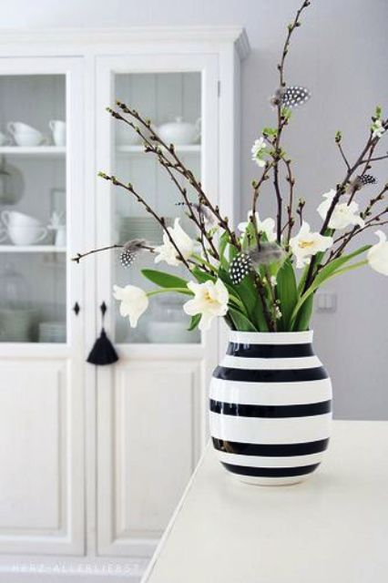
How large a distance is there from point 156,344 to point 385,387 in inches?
37.4

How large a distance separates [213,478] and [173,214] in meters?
1.81

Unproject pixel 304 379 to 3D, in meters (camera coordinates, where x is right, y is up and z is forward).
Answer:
(0.16, -0.13, 1.23)

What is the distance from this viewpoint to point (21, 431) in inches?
118

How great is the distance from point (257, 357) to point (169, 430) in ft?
5.86

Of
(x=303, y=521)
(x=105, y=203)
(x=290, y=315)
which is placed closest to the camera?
(x=303, y=521)

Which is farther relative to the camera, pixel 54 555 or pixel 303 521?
pixel 54 555

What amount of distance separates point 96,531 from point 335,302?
123 centimetres

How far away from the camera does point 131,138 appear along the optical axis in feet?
9.86

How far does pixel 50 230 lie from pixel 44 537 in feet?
3.58

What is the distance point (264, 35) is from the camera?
3.30 metres

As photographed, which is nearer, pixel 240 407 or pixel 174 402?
pixel 240 407

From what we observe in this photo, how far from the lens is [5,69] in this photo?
3000 mm

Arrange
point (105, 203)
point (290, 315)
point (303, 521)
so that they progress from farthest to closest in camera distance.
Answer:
point (105, 203) > point (290, 315) > point (303, 521)

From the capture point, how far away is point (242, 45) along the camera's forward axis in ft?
10.1

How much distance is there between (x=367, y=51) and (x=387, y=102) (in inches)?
8.3

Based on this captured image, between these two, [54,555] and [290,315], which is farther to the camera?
[54,555]

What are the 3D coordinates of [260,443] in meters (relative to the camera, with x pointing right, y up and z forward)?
(0.10, -0.22, 1.21)

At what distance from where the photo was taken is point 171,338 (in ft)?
9.79

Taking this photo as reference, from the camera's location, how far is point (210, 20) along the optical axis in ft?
10.9

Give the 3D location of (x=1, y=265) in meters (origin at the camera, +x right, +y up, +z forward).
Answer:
(-0.69, 0.09, 3.05)

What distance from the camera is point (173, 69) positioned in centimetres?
294

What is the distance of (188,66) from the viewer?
2926mm
